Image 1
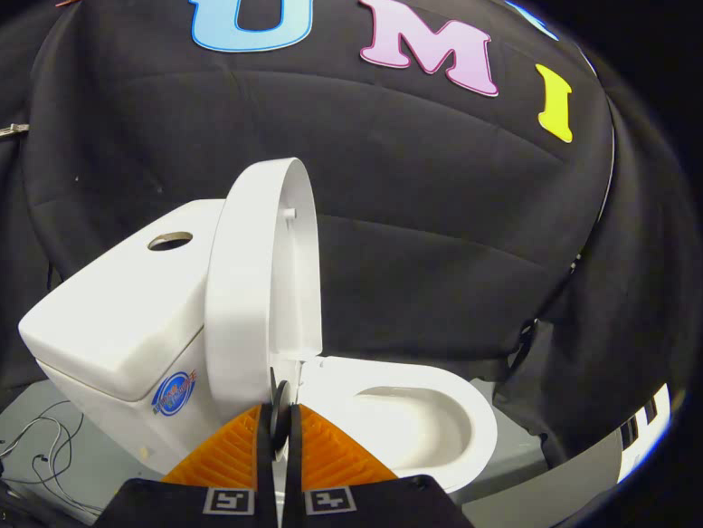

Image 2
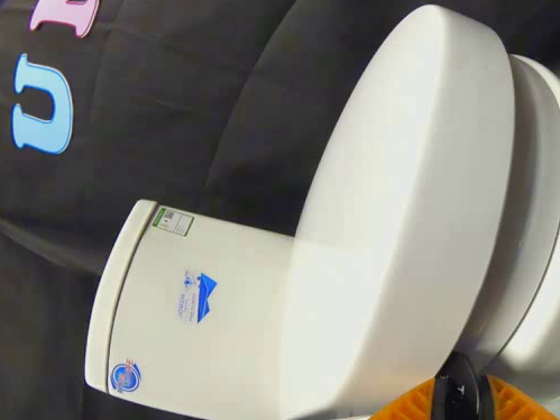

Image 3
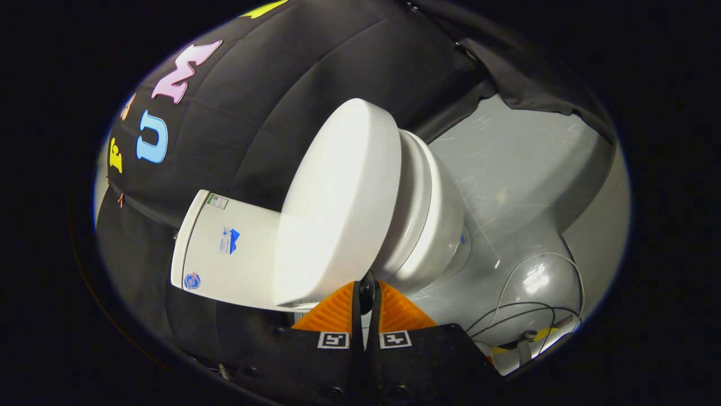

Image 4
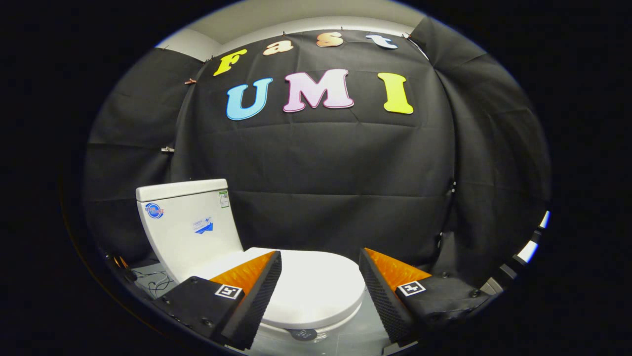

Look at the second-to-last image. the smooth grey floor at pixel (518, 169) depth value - 442 mm
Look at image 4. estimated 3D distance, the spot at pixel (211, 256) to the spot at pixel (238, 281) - 502 mm
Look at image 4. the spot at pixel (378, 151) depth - 687 mm
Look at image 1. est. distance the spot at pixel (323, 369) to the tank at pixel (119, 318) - 451 mm
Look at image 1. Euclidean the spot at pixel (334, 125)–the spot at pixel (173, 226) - 530 mm
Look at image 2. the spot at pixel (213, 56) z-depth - 744 mm
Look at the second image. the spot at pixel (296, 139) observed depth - 879 mm
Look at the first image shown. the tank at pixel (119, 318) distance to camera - 145 mm
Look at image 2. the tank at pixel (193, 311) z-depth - 526 mm
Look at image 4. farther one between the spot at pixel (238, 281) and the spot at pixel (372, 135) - the spot at pixel (372, 135)
